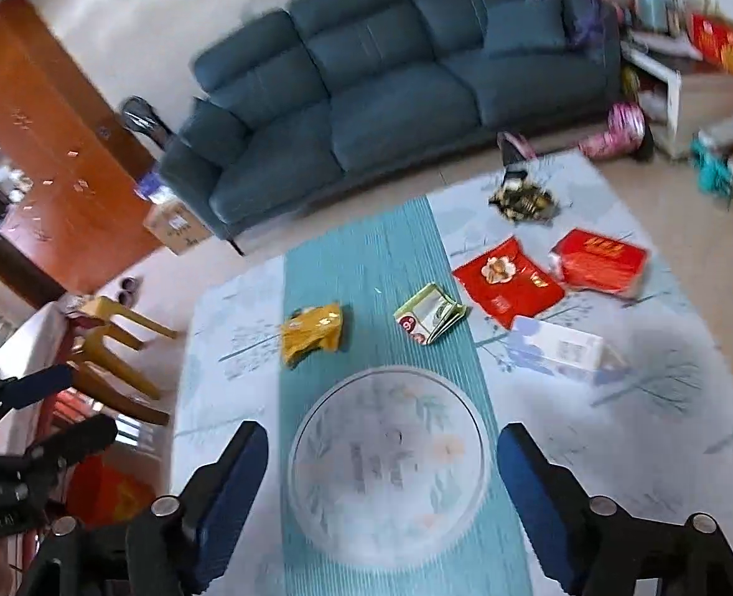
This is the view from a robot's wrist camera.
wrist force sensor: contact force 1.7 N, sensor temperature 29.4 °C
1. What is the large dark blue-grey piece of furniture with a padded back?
A sofa
2. how far between the red flat packet at (508, 281) and the white carton at (559, 348)
Report lengths in meters. No need to be exact.
0.12
3. What distance separates the rug at (644, 453) from the camera in meters? No need to be exact.
0.25
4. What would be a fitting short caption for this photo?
Colourful packets on a living-room table
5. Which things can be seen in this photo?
A sofa with cushions, a table with a patterned cover, several colourful packets, a stool, a cardboard box and dark gripper fingers are in view.
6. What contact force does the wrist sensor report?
The wrist sensor reports a contact force of 1.7 N.
